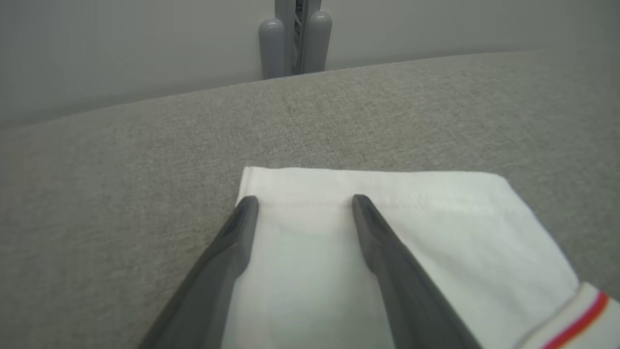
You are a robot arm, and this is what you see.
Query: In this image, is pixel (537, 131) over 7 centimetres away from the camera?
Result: Yes.
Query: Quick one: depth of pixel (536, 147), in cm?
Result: 11.8 centimetres.
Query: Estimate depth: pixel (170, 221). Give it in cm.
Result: 9.2 centimetres.
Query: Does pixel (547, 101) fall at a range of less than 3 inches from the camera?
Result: No.
